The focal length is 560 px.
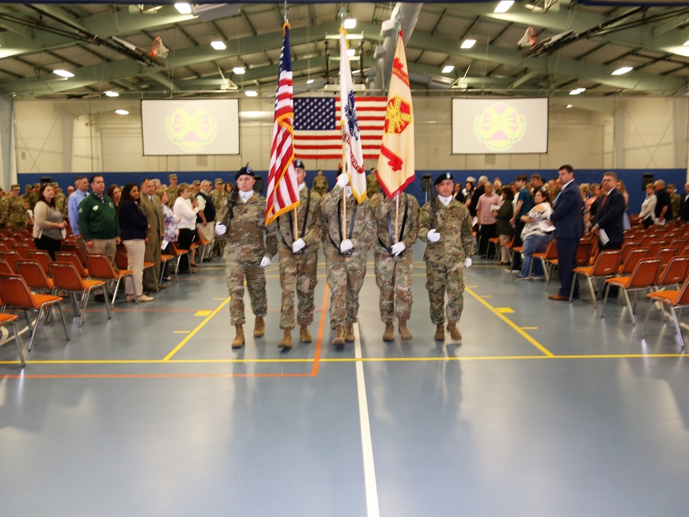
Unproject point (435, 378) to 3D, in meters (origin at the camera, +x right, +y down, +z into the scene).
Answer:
(0.79, 1.05, 4.86)

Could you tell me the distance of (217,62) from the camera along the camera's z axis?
868 inches

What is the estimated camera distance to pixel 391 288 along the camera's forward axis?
5955 mm

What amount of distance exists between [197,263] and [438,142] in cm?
1571

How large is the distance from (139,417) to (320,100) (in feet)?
50.6

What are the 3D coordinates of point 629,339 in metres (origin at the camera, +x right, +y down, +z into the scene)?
(3.12, 0.88, 6.06)

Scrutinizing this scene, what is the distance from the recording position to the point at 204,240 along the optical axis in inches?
492

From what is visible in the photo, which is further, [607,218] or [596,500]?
[607,218]

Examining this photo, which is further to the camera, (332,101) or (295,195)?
(332,101)

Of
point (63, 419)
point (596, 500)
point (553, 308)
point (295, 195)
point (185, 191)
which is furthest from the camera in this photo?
point (185, 191)

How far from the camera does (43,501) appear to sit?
9.80 feet

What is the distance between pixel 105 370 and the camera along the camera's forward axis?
5.19 meters

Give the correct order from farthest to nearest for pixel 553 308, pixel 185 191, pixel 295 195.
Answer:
pixel 185 191, pixel 553 308, pixel 295 195

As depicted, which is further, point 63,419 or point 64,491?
point 63,419

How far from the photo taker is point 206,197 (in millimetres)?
11695

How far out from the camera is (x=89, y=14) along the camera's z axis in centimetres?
1450

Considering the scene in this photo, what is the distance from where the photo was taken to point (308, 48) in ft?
72.9

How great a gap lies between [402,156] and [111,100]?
65.6 feet

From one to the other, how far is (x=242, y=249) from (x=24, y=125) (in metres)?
20.2

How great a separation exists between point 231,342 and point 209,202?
20.0 feet

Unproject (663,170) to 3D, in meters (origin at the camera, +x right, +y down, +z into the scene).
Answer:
(13.09, -3.59, 22.70)

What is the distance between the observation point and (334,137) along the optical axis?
1987 centimetres

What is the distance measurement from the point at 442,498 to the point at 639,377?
2752 millimetres
